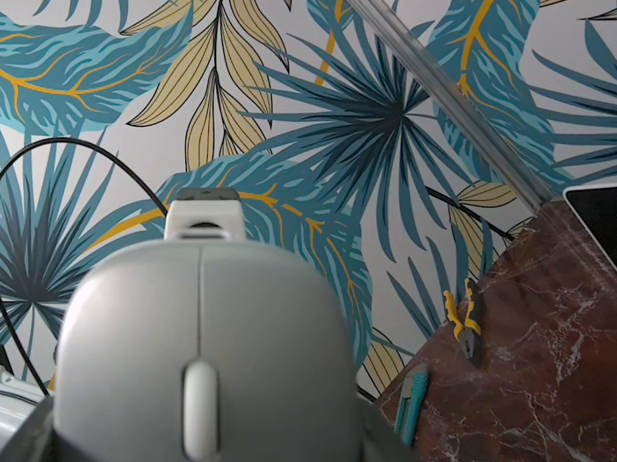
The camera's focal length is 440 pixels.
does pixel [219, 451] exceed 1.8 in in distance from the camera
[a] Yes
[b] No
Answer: [a]
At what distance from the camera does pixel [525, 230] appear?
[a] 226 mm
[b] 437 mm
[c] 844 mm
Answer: [c]
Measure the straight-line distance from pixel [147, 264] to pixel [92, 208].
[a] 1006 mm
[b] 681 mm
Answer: [b]
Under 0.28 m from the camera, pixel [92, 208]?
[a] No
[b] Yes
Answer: [a]
